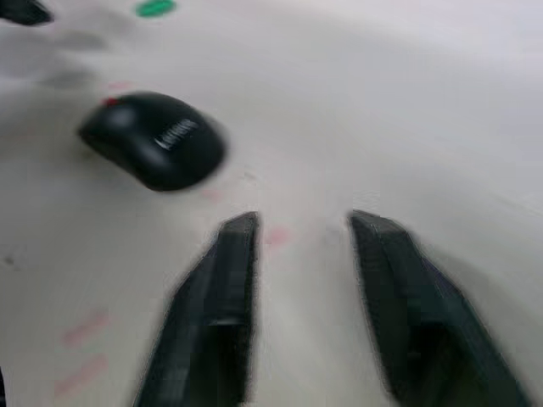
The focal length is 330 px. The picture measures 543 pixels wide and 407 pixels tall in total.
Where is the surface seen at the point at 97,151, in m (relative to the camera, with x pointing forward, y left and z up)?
(0.208, 0.110, 0.030)

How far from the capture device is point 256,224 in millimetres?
89

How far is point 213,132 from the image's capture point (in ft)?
0.68

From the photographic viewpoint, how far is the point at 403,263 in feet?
0.23

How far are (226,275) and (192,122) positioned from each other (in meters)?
0.15

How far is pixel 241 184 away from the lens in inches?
7.57

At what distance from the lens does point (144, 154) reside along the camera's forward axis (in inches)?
7.40

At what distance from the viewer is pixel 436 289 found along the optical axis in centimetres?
6.4

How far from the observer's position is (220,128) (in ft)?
0.74

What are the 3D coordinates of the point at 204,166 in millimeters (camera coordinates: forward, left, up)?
(197, 40, 19)

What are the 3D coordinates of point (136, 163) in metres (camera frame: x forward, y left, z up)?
(0.190, 0.078, 0.020)

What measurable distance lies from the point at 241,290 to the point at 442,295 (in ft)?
0.13

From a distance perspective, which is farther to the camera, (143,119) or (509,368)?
(143,119)

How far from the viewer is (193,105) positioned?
23.8 cm

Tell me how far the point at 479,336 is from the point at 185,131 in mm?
174

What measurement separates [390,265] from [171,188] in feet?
0.50

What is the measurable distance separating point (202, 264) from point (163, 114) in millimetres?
148

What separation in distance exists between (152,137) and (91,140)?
4.6 cm

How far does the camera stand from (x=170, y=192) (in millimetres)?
196
